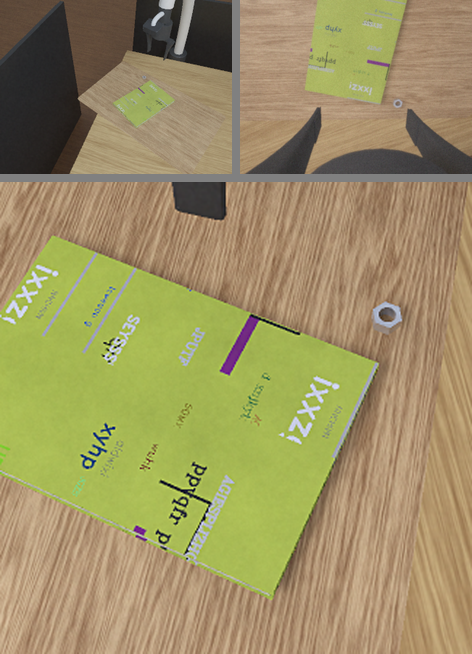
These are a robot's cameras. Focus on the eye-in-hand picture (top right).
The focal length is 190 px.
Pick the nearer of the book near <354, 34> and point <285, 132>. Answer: book near <354, 34>
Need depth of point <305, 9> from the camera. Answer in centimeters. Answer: 34.2
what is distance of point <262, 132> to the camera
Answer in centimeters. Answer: 40.9
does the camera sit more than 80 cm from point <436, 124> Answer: Nope.
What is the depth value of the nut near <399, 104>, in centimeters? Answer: 39.0
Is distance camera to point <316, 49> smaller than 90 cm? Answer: Yep.
